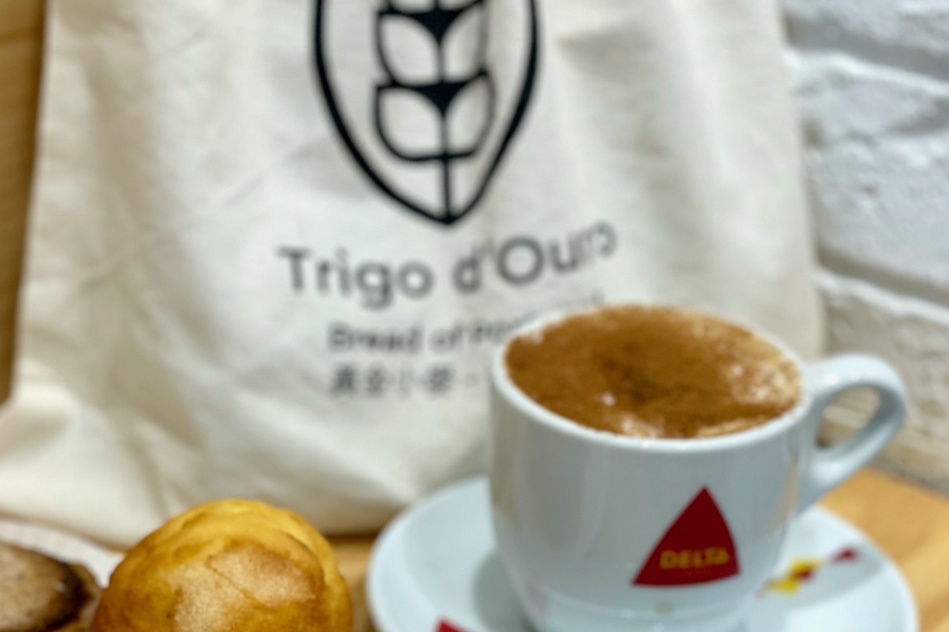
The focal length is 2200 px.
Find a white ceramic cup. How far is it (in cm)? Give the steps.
Pixel: (662, 515)
Opposite edges: (506, 568), (900, 423)
Size in pixels = √((900 - 506)² + (568 - 423)²) = 420 px
Real size ≈ 11.2 cm
Distance from the camera = focal length · real size / size in pixels = 2200 · 11.2 / 420 = 58.7 cm
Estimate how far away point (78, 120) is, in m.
0.65
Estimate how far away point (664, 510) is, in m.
0.57
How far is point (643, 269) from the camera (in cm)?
69.5
